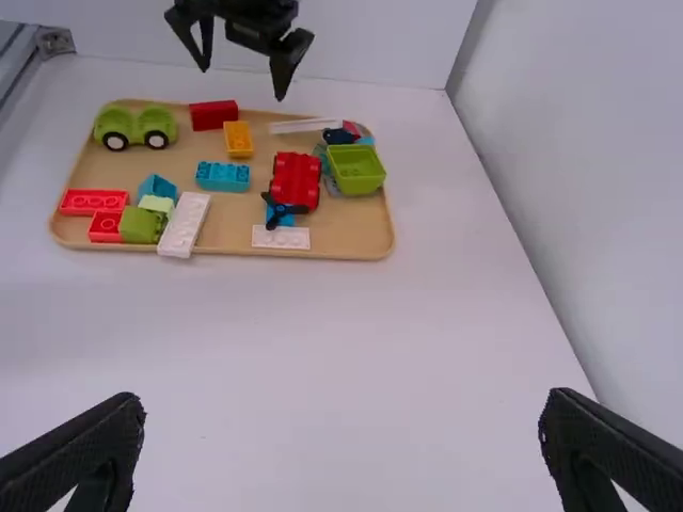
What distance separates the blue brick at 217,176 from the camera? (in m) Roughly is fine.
Around 0.51 m.
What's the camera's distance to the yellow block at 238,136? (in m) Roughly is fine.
About 0.56 m from the camera.
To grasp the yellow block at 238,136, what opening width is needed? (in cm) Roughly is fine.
roughly 3 cm
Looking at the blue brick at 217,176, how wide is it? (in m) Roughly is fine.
Around 0.03 m, I'd say.
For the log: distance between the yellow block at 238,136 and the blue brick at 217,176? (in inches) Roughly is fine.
Best guess: 3 in.
